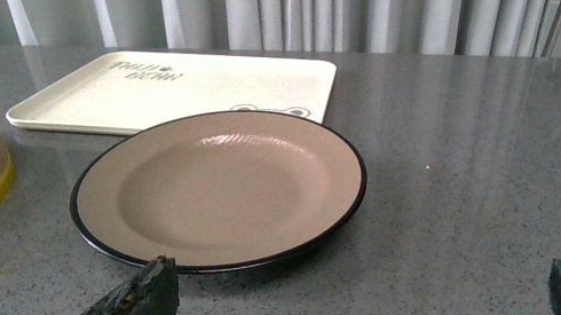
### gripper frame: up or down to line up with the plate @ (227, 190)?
down

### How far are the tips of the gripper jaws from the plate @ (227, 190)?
30.5 centimetres

